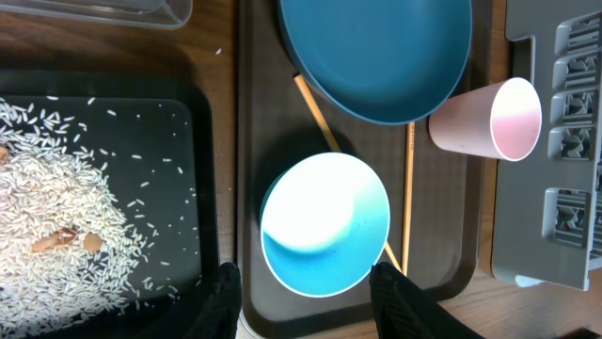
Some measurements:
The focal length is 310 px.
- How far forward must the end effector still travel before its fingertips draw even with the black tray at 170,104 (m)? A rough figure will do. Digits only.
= 0.17
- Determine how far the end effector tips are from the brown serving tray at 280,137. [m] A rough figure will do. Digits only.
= 0.20
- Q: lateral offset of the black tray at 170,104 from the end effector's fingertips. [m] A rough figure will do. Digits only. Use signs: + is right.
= -0.10
